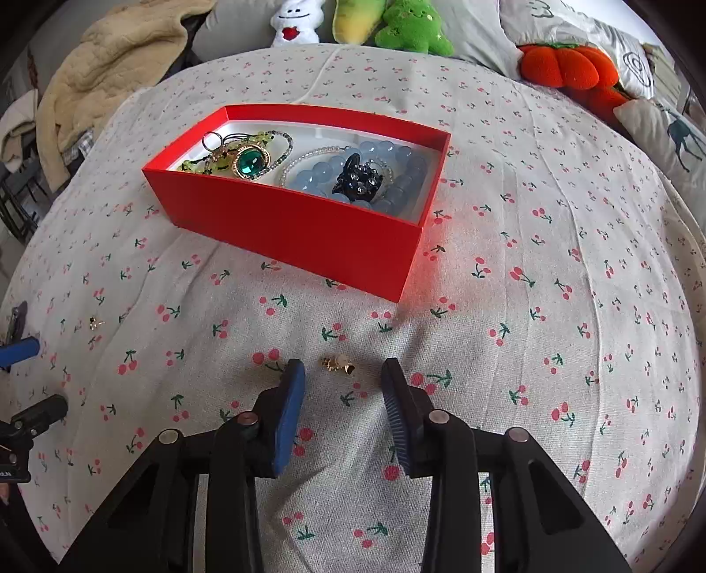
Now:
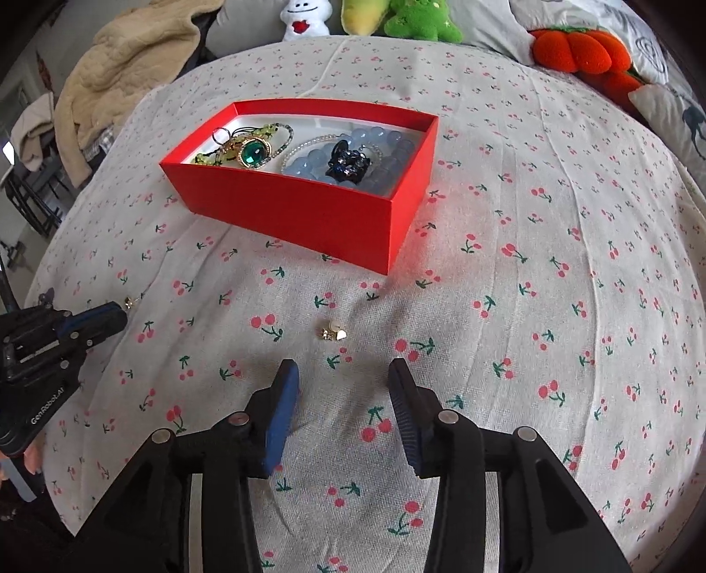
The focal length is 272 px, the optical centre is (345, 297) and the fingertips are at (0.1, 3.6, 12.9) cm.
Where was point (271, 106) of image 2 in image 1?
[266, 112]
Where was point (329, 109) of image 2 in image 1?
[331, 118]
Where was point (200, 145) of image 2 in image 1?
[188, 151]
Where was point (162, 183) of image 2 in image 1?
[142, 192]
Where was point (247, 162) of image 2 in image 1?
[243, 172]
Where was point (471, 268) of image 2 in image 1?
[484, 295]
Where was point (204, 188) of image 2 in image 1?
[192, 200]
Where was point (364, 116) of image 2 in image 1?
[370, 128]
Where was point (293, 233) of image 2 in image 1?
[294, 255]
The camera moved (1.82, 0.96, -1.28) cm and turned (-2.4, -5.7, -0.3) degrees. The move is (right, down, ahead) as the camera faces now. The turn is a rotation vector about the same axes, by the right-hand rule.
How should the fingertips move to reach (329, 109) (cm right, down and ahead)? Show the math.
In image 1: (331, 118)
Lens distortion: noticeable, but triangulation still works here
Corrected for the turn = (331, 118) rotated by (2.4, 5.7, 0.3) degrees = (359, 101)
Disparity in x = 359 - 329 = 30 px
Pixels from centre = 359 - 345 = 14 px
Depth = (focal length * move right - pixels from centre * move ahead) / disparity = (272 * 1.82 - 14 * (-1.28)) / 30 = (495.04 - (-17.92)) / 30 = 512.96 / 30 = 17.1 cm
Right of the camera: about -1.2 cm
Down from the camera: about -14.4 cm
From the fingertips = (right, down, depth) - fingertips = (-1.2, -14.4, 17.1) - (0.1, 3.6, 12.9) = (-1.3, -18.0, 4.2) cm
Is that point where the fingertips would close? no
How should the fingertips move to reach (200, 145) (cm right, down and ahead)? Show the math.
In image 1: (188, 151)
Lens distortion: noticeable, but triangulation still works here
Corrected for the turn = (188, 151) rotated by (2.4, 5.7, 0.3) degrees = (220, 143)
Disparity in x = 220 - 200 = 20 px
Pixels from centre = 220 - 345 = -125 px
Depth = (focal length * move right - pixels from centre * move ahead) / disparity = (272 * 1.82 - (-125) * (-1.28)) / 20 = (495.04 - 160) / 20 = 335.04 / 20 = 16.8 cm
Right of the camera: about -11.5 cm
Down from the camera: about -12.1 cm
From the fingertips = (right, down, depth) - fingertips = (-11.5, -12.1, 16.8) - (0.1, 3.6, 12.9) = (-11.6, -15.7, 3.9) cm
Is that point where the fingertips would close? no
